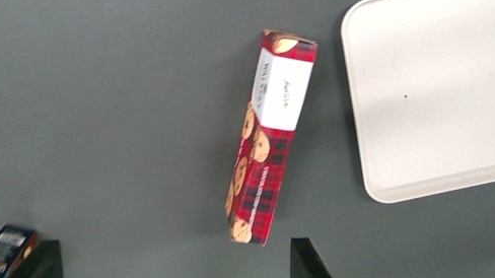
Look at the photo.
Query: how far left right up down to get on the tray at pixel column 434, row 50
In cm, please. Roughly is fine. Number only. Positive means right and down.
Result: (29, -8)
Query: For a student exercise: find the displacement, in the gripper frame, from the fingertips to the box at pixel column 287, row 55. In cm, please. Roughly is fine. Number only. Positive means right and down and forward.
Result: (10, -7, 24)
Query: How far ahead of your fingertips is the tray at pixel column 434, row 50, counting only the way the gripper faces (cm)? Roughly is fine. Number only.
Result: 32
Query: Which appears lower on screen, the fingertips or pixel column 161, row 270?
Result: pixel column 161, row 270
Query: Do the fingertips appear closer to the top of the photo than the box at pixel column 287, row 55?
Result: no
